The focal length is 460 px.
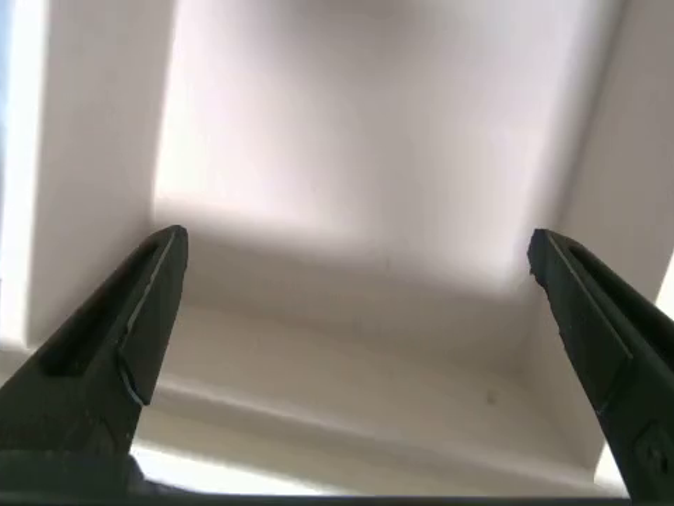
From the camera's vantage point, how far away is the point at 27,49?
213 mm

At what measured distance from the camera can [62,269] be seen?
0.269 meters

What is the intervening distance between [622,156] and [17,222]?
1.095 ft

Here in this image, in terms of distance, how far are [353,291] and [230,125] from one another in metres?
0.163

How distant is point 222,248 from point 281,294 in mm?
62

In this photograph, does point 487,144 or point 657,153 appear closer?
point 657,153

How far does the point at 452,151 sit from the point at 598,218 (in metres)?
0.109

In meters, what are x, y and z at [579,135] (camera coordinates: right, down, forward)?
(0.169, -0.082, 0.322)

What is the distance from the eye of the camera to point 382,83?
33.3cm

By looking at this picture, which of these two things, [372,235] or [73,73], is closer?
[73,73]

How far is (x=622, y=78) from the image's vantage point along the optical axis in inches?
11.20

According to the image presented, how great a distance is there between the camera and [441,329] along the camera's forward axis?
1.235ft

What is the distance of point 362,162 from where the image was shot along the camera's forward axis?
348 mm

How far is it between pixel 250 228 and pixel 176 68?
13.3 cm

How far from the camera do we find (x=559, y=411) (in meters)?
0.286

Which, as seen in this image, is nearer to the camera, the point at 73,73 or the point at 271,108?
the point at 73,73

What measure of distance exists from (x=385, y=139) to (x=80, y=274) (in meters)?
0.229

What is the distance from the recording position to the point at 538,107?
12.79 inches

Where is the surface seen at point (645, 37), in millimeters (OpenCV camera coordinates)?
(178, -125, 267)

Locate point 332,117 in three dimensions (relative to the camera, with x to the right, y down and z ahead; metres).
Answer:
(-0.004, -0.101, 0.342)

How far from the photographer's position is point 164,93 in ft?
1.134
